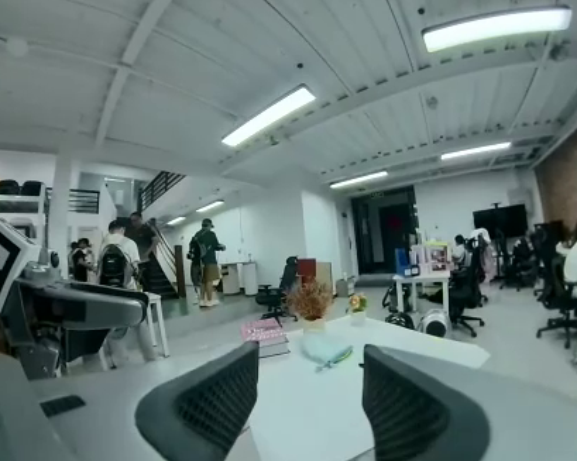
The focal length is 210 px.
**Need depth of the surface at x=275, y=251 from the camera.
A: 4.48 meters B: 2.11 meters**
A: 4.48 meters

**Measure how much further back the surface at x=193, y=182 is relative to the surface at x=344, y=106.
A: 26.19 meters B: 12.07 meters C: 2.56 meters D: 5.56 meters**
C: 2.56 meters

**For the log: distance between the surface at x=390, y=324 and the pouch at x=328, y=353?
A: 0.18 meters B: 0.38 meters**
B: 0.38 meters

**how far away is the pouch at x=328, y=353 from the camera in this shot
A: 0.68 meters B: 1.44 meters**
A: 0.68 meters

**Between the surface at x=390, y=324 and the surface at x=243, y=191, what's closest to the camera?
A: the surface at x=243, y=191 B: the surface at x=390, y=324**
B: the surface at x=390, y=324

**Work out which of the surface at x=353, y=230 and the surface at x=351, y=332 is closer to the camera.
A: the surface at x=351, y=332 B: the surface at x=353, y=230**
A: the surface at x=351, y=332

